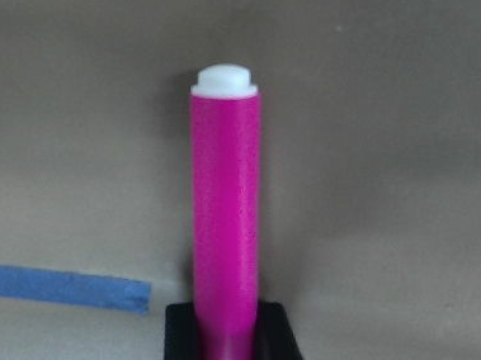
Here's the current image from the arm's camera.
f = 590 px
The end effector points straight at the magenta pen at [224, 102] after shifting 0.2 centimeters left and 6.6 centimeters up.
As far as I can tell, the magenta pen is 13.2 centimeters from the camera.
